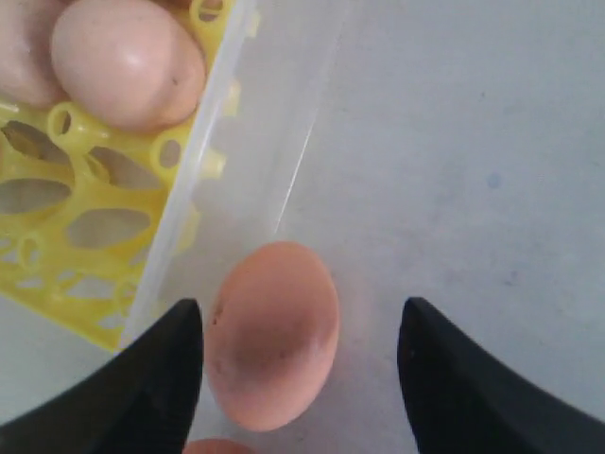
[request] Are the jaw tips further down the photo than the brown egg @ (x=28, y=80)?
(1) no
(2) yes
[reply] (2) yes
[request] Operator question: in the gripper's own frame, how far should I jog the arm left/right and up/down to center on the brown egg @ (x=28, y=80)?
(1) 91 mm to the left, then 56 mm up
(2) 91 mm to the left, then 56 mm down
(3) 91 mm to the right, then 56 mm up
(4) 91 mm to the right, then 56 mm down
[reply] (1) 91 mm to the left, then 56 mm up
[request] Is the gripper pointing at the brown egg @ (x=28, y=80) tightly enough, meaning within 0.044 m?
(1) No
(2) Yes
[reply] (1) No
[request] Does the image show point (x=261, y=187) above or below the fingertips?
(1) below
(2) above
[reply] (2) above
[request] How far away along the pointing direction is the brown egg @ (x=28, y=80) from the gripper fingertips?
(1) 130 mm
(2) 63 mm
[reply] (2) 63 mm
